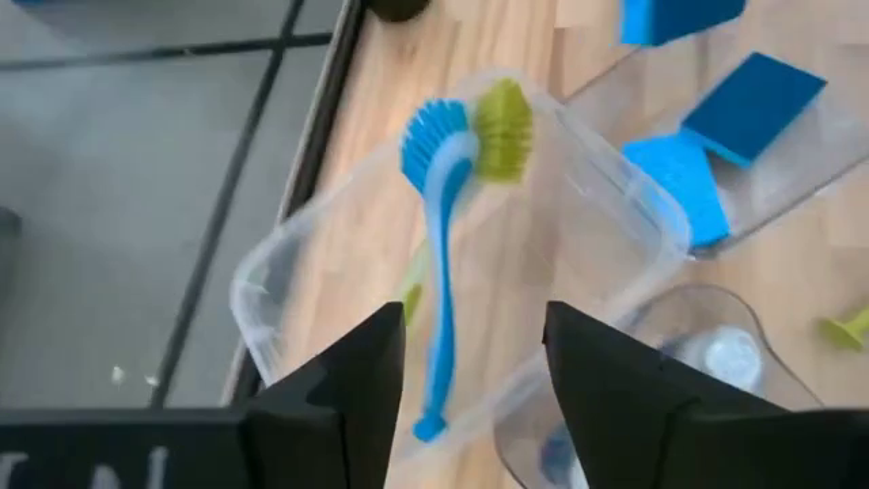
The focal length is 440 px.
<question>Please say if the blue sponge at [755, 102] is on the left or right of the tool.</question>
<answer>right</answer>
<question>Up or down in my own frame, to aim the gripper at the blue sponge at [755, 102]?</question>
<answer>up</answer>
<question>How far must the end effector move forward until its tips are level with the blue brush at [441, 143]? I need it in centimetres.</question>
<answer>18.6</answer>
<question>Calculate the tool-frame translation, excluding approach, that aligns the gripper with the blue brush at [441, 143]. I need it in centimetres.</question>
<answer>left 0.8 / up 2.3</answer>
